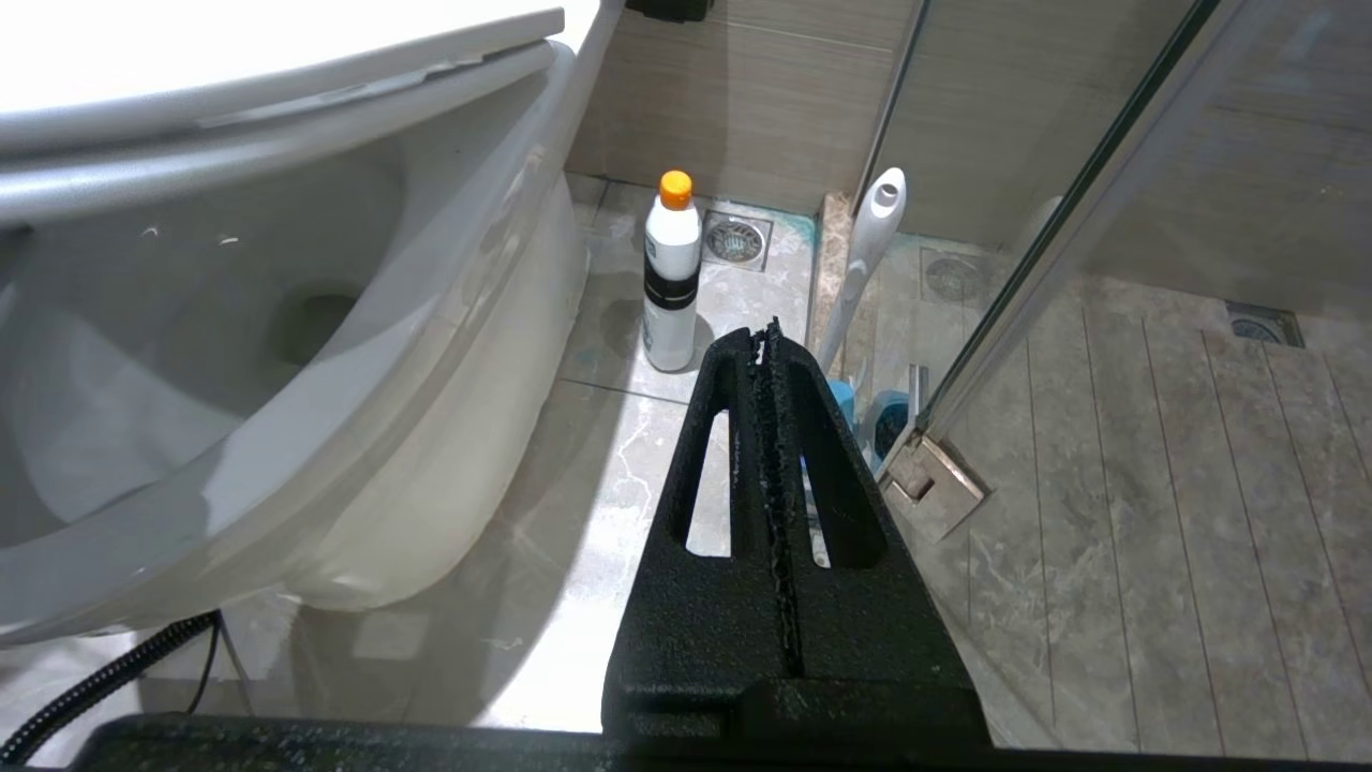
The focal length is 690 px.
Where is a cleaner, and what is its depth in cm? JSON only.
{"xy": [673, 218], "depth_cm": 67.0}
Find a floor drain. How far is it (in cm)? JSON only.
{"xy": [735, 234], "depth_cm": 96.8}
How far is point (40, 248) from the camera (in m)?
0.478
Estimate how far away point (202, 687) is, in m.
0.647
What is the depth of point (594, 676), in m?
0.669
